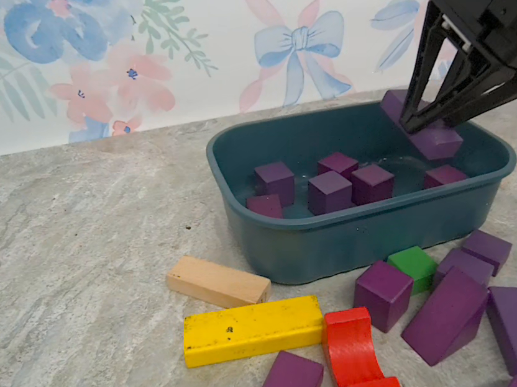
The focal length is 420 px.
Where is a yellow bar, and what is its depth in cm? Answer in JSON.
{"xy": [279, 325], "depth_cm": 26.8}
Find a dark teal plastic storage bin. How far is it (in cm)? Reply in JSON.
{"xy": [301, 247], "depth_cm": 28.6}
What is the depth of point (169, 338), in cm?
27.9
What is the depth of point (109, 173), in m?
0.453
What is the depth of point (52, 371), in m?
0.260
